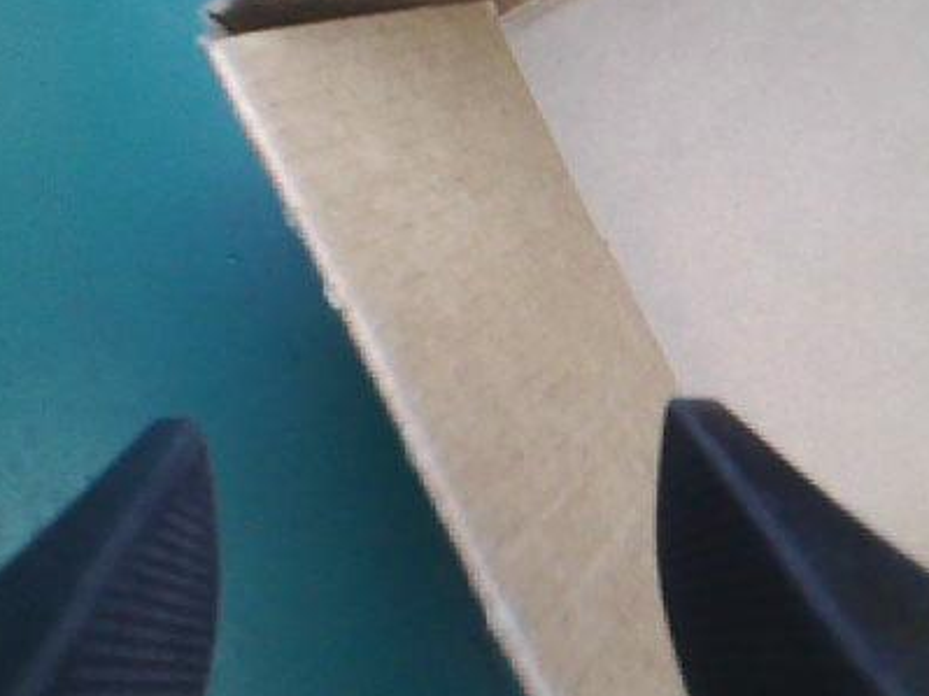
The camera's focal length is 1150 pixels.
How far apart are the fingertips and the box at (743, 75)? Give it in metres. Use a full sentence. The gap from the gripper tips to the box is around 0.184 m.
